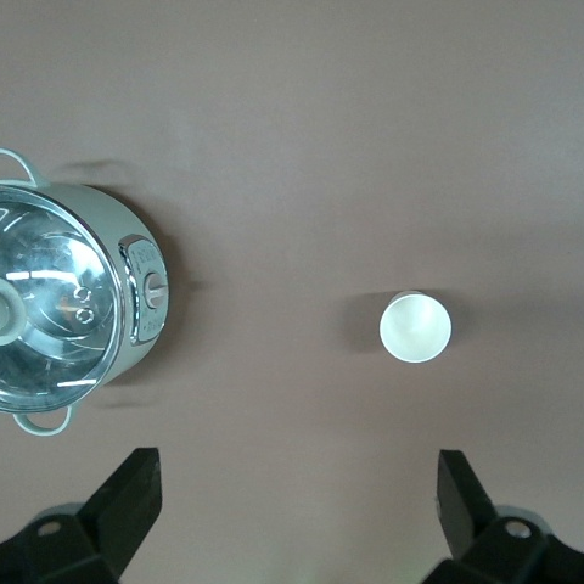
(1) Is the separation between the white cup and the tool tip below 0.7 m? Yes or no?
Solution: Yes
